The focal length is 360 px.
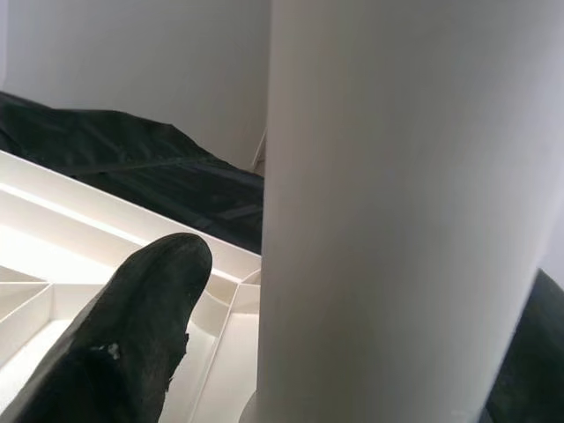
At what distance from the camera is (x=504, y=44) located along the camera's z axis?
44mm

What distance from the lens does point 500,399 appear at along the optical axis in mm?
62

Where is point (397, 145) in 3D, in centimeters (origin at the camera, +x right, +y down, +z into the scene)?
(1.6, -0.8, 4.8)

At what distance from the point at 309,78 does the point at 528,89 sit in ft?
0.10

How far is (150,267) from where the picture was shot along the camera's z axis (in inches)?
2.91

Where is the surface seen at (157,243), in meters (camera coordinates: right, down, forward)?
(-0.030, 0.009, 0.086)

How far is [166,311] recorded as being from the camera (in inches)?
2.86

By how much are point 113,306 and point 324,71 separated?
54 mm

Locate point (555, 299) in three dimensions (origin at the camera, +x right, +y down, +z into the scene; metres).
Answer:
(0.048, 0.016, 0.063)

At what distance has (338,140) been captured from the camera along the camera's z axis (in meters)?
0.05

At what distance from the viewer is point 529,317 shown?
0.202 ft

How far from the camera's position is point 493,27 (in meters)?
0.04

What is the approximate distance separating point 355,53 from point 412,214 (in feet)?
0.08

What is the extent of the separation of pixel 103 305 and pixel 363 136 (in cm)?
5.5

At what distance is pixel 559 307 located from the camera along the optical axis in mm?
61

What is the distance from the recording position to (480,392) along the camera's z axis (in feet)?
0.20
